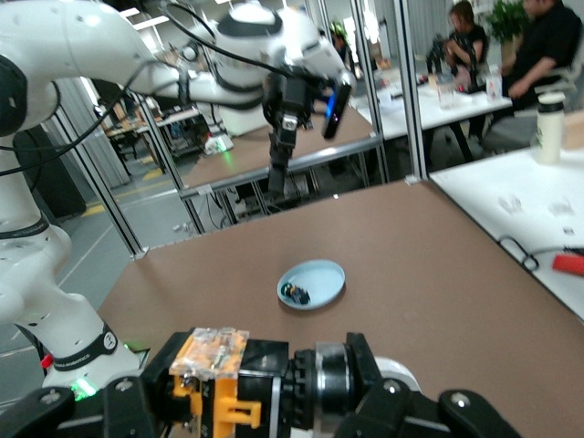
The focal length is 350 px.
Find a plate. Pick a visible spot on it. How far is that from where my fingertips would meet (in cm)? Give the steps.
Where the fingertips would meet: pixel (271, 349), depth ≈ 16.4 cm
Plate: pixel (321, 277), depth ≈ 96.3 cm
Forward = object depth - fingertip depth = 96.3 - 16.4 = 79.9 cm
Right of the fingertips ≈ 8.5 cm
Down from the fingertips ≈ 9.6 cm
Straight-line distance = √(forward² + right² + down²) = √(79.9² + 8.5² + 9.6²) = 80.9 cm
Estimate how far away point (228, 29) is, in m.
0.527
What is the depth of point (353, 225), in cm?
117.2
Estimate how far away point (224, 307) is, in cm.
96.8
